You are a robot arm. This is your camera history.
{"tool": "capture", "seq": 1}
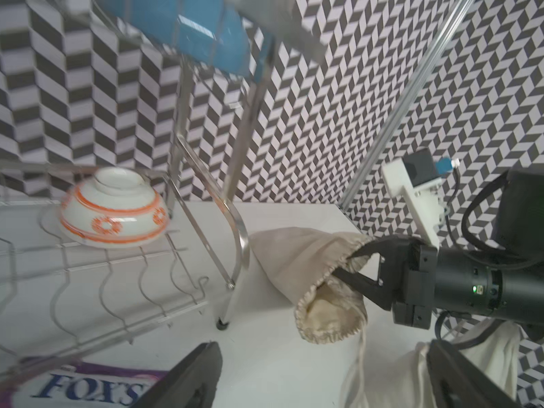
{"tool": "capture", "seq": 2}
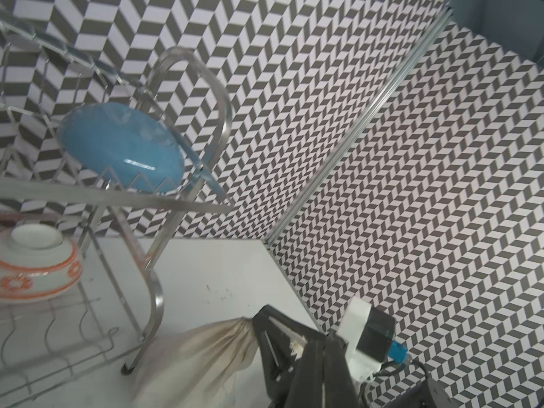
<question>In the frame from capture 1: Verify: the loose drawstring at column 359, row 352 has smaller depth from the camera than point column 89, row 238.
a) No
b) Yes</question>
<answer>a</answer>
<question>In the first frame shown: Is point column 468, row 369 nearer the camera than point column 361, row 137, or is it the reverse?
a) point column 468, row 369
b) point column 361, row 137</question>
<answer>a</answer>
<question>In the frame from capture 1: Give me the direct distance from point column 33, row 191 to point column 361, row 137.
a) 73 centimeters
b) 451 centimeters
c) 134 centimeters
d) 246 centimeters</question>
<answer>a</answer>
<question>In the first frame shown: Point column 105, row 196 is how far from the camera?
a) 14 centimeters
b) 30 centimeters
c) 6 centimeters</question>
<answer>b</answer>
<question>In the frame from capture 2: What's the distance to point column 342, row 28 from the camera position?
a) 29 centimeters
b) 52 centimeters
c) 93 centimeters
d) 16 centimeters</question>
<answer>b</answer>
